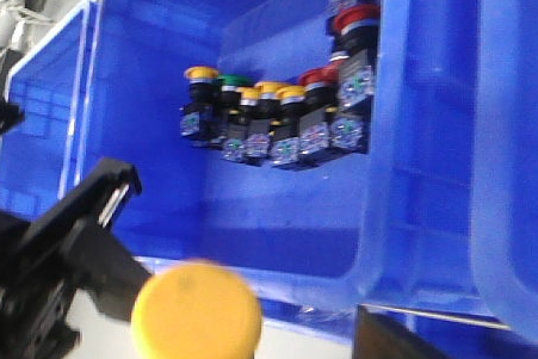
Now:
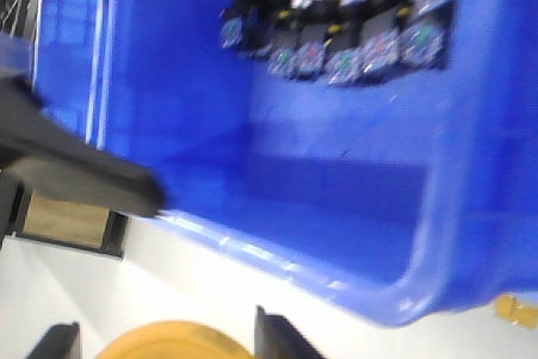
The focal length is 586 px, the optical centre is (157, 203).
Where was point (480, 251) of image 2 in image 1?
[399, 254]
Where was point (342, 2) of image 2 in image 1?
[283, 102]
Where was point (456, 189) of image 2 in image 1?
[381, 208]
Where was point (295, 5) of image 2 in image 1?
[243, 104]
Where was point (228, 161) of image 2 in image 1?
[185, 235]
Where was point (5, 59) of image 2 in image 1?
out of view
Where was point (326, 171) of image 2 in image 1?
[272, 239]
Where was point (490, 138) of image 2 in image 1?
[401, 176]
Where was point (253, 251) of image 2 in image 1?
hidden
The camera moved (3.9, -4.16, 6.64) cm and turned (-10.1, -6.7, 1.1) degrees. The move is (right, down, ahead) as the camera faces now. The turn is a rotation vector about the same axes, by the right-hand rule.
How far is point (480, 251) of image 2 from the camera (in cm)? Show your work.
Same point in image 1: (399, 254)
Lens distortion: small
Without the rotation = (399, 254) rotated by (10.1, 6.7, -1.1) degrees = (484, 145)
Shift in y = 145 - 251 = -106 px
Pixels from centre = 145 - 203 = -58 px
Depth = (focal length * move down - pixels from centre * move ahead) / shift = (586 * (-4.16) - (-58) * 6.64) / (-106) = (-2437.76 - (-385.12)) / (-106) = -2052.64 / (-106) = 19.4 cm
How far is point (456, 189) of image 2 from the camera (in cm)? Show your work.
Same point in image 1: (381, 208)
Lens distortion: small
Without the rotation = (381, 208) rotated by (10.1, 6.7, -1.1) degrees = (467, 96)
Shift in y = 96 - 189 = -93 px
Pixels from centre = 96 - 203 = -107 px
Depth = (focal length * move down - pixels from centre * move ahead) / shift = (586 * (-4.16) - (-107) * 6.64) / (-93) = (-2437.76 - (-710.48)) / (-93) = -1727.28 / (-93) = 18.6 cm
